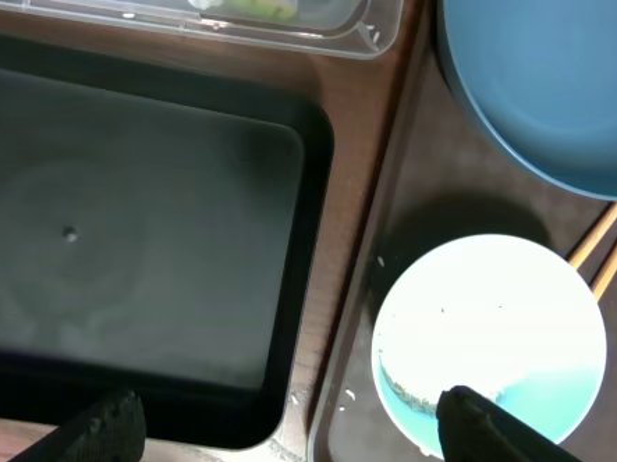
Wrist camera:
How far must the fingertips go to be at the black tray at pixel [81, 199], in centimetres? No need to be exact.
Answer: Approx. 21 cm.
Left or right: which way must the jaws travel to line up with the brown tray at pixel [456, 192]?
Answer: Right.
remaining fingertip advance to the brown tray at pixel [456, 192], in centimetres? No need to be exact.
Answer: Approx. 19 cm.
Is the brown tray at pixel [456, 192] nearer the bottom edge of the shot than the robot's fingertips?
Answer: No.
